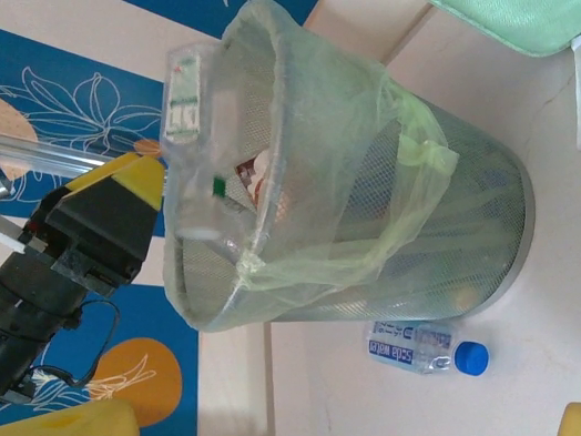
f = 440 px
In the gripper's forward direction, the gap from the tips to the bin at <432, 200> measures 0.24 m.
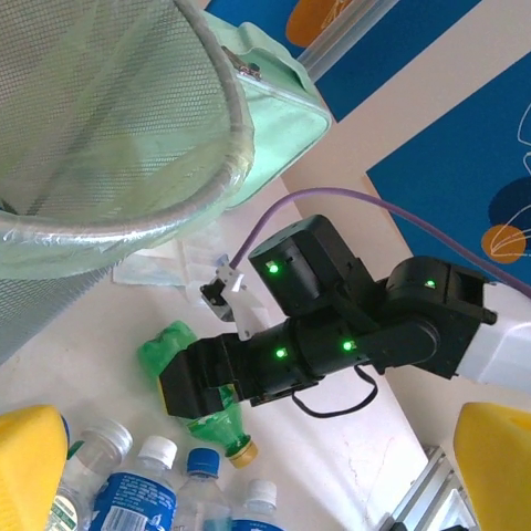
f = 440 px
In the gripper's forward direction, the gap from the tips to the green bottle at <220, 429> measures 0.25 m.
